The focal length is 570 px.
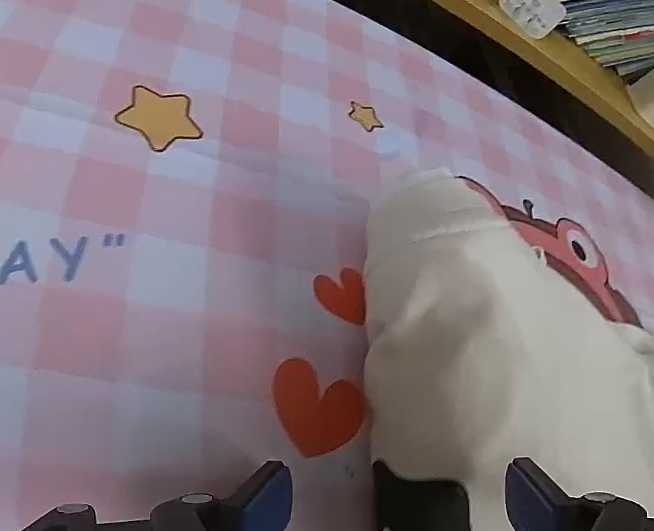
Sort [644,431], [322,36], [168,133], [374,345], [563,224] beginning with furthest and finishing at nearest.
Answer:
[563,224]
[322,36]
[644,431]
[168,133]
[374,345]

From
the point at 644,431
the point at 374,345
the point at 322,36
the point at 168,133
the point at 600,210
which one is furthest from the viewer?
the point at 600,210

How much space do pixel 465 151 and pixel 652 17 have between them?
269mm

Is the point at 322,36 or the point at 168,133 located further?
the point at 322,36

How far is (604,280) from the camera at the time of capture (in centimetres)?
33.0

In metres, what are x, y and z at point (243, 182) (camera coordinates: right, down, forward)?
(-0.032, -0.032, 0.215)

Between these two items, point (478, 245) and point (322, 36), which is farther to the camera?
point (322, 36)

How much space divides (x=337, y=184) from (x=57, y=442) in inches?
6.04

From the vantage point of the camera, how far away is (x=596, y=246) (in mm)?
349

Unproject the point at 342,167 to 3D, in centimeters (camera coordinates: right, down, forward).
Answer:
(0.6, -4.3, 24.8)

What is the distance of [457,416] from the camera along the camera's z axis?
162 mm

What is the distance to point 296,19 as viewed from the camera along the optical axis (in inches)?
11.68

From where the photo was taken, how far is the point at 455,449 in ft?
0.517

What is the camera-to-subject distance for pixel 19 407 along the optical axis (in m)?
0.133

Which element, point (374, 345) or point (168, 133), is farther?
point (168, 133)

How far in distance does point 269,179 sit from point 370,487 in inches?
4.78

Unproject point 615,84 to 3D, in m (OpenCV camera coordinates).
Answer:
(0.254, -0.173, 0.454)

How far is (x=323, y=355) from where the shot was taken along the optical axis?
7.59 inches

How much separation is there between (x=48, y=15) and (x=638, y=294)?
0.383 metres

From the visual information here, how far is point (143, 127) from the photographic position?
0.203m

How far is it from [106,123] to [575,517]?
0.193 meters

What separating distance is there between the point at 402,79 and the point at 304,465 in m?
0.233

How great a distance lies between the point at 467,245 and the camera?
185mm
